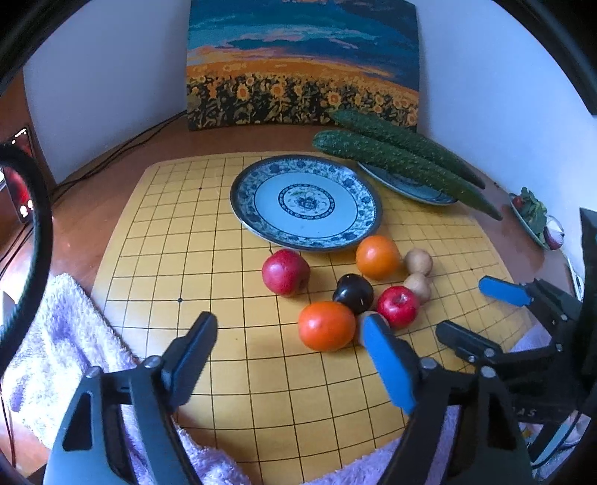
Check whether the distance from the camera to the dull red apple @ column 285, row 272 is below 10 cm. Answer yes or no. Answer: No
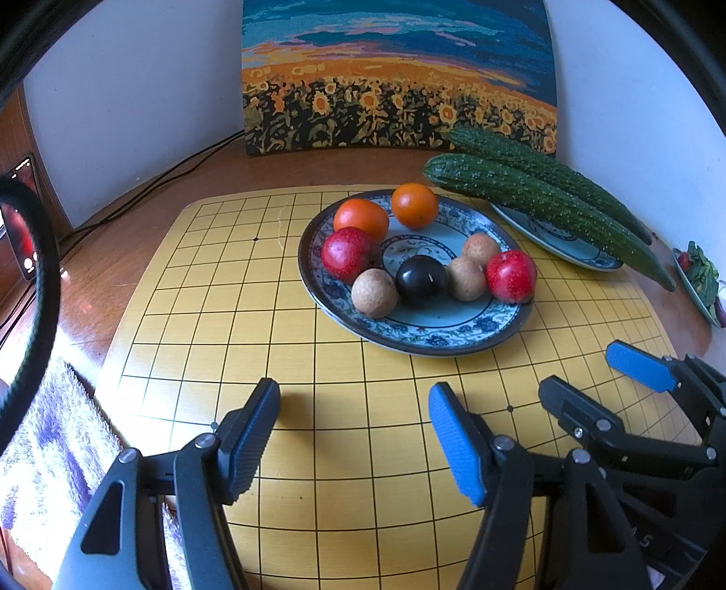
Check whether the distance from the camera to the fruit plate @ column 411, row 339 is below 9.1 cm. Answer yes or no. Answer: No
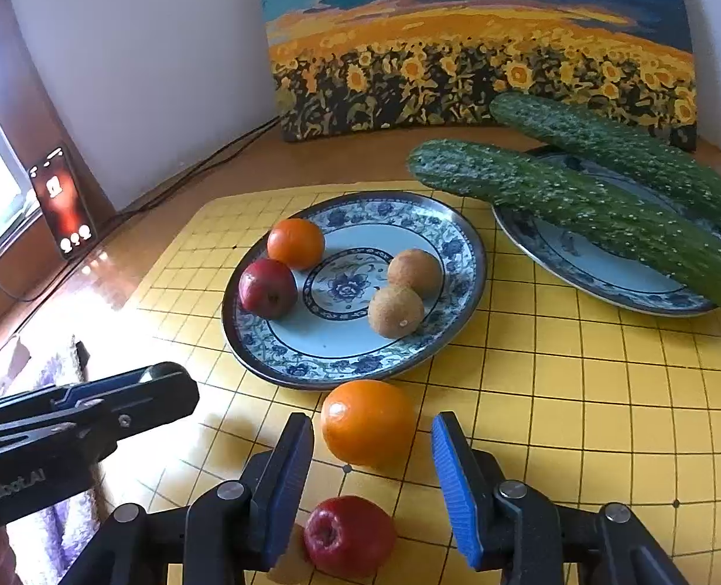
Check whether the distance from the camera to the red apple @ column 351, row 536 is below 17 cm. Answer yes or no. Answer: Yes
